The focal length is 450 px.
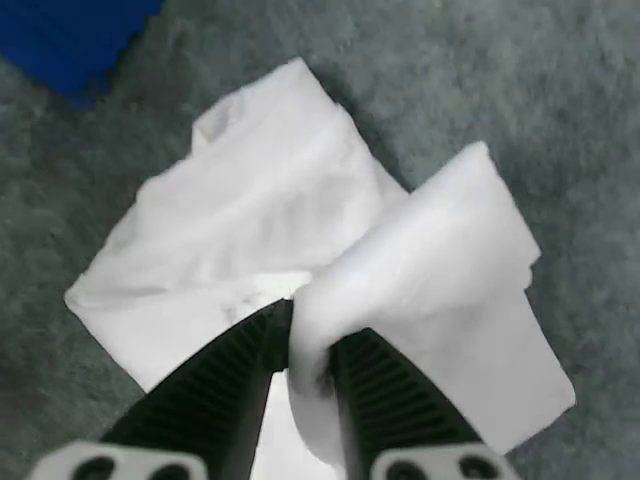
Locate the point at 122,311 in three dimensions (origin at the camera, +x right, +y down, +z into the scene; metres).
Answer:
(-0.077, 0.026, 0.169)

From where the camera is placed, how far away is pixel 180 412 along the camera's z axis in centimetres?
8.6

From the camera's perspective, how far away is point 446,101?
0.546 ft

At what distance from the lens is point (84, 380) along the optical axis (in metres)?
0.180

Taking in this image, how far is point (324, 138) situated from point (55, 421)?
15.6 centimetres

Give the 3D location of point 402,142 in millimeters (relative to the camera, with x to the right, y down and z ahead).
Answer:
(27, -37, 169)

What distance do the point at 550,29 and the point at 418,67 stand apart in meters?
0.050

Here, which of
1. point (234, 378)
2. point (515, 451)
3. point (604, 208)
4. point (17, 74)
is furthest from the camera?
point (515, 451)

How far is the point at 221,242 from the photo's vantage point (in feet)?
0.550

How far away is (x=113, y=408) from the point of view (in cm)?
18.4

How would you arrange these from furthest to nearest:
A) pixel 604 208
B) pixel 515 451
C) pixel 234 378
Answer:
1. pixel 515 451
2. pixel 604 208
3. pixel 234 378

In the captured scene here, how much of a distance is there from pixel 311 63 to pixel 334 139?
1.09 inches

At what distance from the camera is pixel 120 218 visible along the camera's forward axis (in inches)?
6.56

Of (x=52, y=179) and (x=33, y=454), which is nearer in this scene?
(x=52, y=179)

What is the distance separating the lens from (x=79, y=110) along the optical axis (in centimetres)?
15.7

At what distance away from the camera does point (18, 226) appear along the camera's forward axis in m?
0.164

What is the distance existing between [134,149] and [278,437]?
0.127 meters

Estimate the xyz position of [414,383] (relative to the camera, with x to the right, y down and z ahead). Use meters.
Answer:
(0.018, 0.031, 0.098)

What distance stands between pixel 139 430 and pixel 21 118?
0.428 feet

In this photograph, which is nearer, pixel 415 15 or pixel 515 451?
pixel 415 15

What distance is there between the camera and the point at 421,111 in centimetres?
16.7

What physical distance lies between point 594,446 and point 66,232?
0.799 feet
